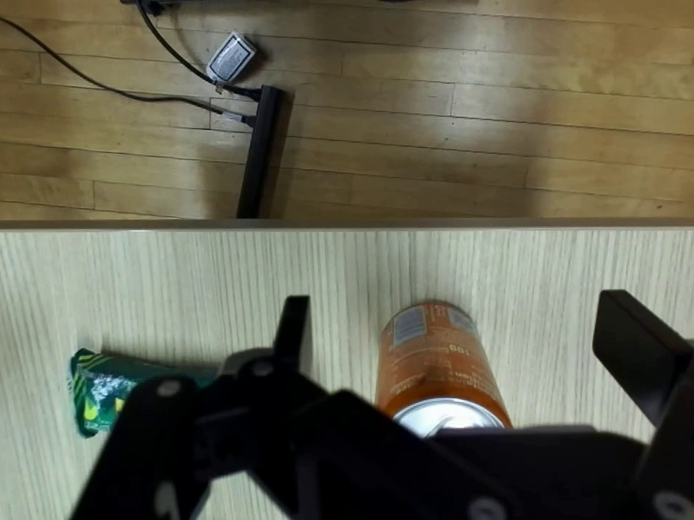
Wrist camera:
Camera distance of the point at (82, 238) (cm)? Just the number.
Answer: 30.4
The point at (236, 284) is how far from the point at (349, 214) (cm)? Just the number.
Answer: 72.6
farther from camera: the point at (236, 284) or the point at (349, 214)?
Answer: point at (349, 214)
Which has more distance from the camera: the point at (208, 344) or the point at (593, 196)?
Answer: point at (593, 196)
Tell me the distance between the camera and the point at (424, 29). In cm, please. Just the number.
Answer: 91.8
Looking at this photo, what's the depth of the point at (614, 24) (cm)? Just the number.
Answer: 89.0
